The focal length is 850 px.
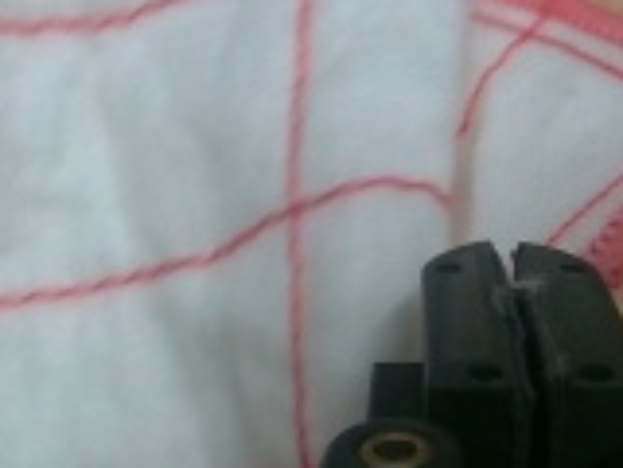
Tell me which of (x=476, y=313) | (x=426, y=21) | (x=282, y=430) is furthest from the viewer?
(x=426, y=21)

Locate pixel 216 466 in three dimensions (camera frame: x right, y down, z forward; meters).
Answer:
(-0.013, 0.032, 0.116)

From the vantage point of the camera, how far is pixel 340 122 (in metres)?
0.136

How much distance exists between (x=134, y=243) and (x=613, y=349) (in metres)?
0.086

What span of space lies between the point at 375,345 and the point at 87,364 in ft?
0.142

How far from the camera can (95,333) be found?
13.2 centimetres

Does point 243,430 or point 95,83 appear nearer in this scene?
point 243,430

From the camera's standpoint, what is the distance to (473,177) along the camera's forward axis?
0.146m

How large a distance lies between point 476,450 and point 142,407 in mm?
62

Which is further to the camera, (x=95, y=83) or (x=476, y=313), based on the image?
(x=95, y=83)

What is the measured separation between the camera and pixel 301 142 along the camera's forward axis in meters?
0.136

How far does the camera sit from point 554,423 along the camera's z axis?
0.072 m

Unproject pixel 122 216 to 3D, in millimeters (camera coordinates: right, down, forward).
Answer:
(-30, -3, 145)

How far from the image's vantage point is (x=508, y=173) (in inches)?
5.76

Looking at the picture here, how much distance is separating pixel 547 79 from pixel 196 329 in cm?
8.0

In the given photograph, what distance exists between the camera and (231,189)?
0.139m

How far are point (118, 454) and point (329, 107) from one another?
0.203ft

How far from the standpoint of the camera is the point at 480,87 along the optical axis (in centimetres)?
15.7

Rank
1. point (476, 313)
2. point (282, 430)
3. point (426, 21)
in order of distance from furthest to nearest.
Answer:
point (426, 21) > point (282, 430) > point (476, 313)

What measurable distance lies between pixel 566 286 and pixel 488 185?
0.191 feet

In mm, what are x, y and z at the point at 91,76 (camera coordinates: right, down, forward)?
(-40, -29, 164)

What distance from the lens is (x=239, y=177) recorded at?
0.458ft
